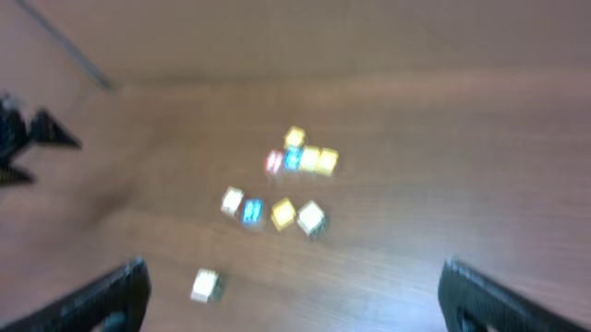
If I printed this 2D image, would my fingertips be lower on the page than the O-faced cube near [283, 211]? Yes.
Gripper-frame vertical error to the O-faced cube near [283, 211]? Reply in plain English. Go 0.190 m down.
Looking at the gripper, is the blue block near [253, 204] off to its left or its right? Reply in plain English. left
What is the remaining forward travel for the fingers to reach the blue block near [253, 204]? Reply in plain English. About 0.349 m along the axis.
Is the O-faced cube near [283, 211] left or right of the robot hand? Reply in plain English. Easy: left.
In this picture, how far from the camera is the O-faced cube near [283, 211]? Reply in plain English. Around 0.468 m.
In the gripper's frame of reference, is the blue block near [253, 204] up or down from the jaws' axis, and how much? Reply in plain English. The gripper should go 0.193 m down.
